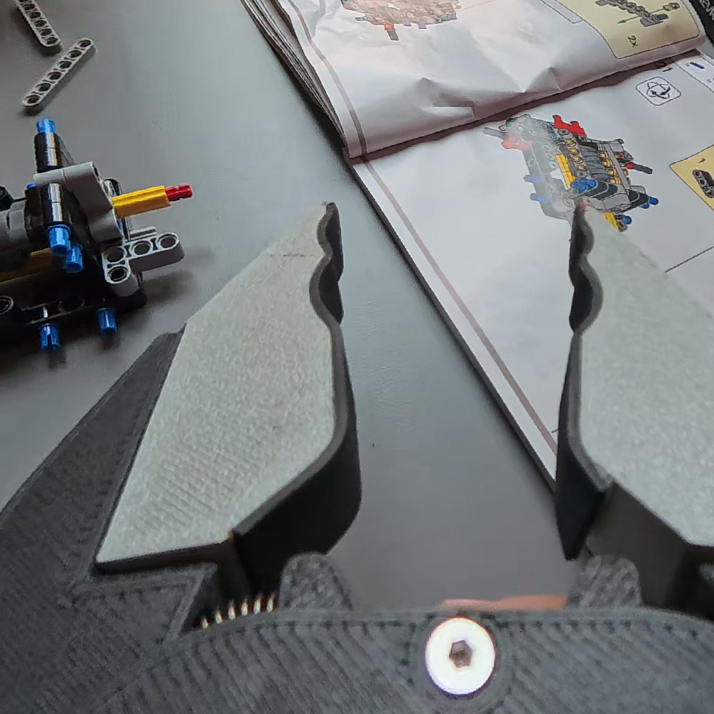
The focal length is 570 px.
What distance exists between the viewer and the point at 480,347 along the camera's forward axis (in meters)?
0.185

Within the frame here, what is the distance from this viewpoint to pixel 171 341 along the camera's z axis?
98 mm

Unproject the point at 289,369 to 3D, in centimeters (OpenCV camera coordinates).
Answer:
(-0.9, 0.0, 9.0)

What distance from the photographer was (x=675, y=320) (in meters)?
0.088

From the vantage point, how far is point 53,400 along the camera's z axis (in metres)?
0.196

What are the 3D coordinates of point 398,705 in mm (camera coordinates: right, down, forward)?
(4, 28, 52)

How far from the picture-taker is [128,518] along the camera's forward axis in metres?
0.075

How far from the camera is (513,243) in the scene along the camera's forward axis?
20.2 centimetres

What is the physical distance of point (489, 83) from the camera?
0.226 meters

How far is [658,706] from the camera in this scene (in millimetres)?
49

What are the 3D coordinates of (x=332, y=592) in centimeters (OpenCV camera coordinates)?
(-0.1, 2.2, 6.4)

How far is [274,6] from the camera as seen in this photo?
10.44 inches
